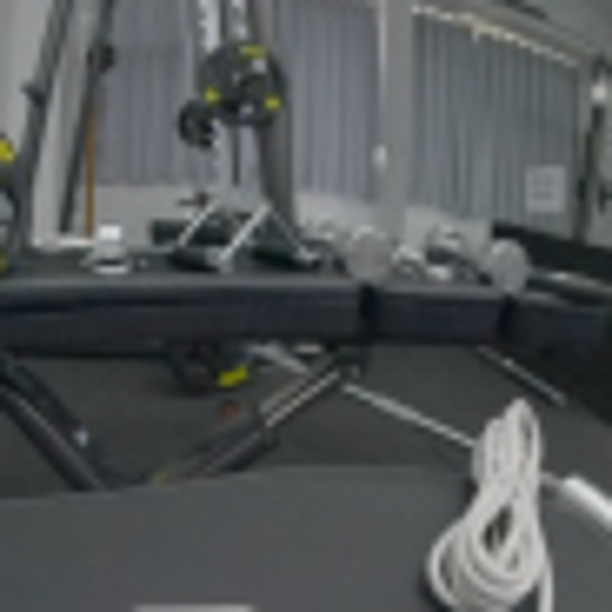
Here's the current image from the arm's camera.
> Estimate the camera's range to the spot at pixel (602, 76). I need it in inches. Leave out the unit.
167.5
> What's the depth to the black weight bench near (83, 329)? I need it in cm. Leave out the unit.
66.7
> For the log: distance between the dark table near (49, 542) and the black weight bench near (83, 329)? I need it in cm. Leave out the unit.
42.7
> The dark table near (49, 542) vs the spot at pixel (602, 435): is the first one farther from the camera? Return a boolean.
false
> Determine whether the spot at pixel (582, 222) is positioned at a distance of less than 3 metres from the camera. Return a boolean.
false
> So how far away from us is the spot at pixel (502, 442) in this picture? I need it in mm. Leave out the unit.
376
